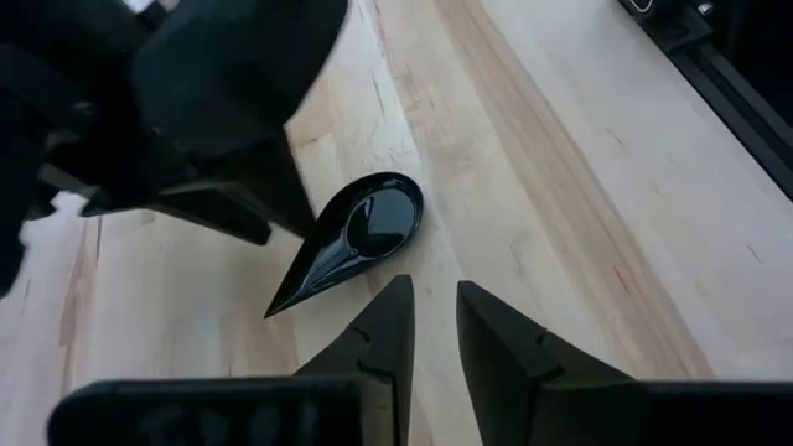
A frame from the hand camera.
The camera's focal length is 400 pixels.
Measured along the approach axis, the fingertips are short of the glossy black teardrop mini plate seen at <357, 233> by 3.7 in.
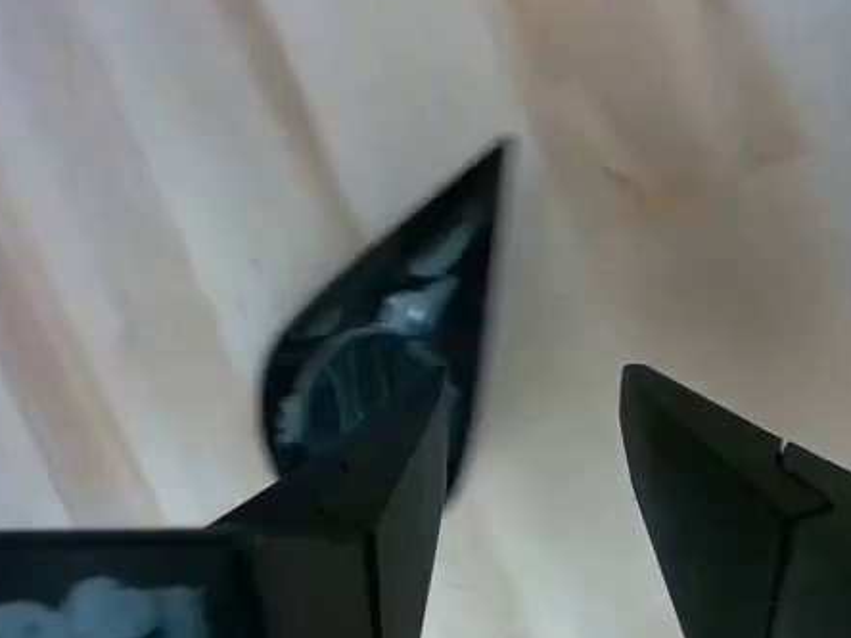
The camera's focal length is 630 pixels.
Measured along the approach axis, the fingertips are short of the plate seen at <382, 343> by 0.6 in.
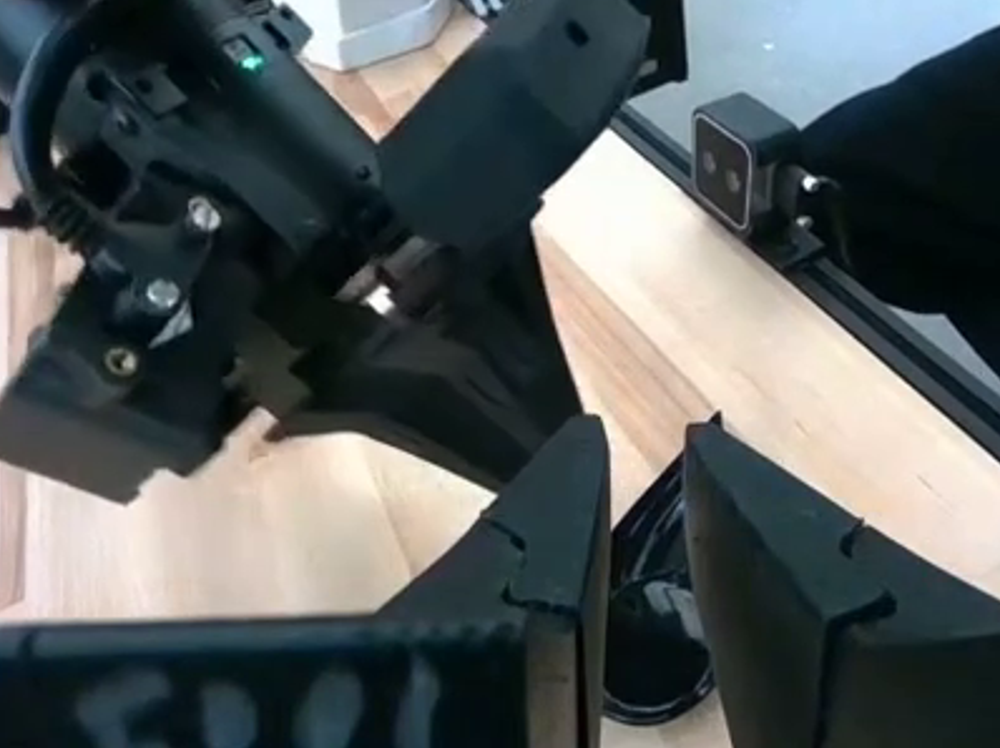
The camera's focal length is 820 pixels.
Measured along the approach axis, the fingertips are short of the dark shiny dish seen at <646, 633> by 3.6 in.
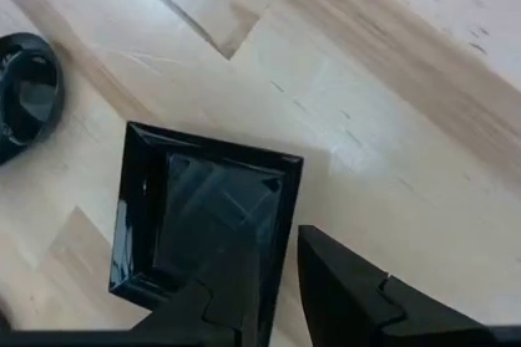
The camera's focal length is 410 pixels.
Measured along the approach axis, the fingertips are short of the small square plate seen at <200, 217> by 1.3 in.
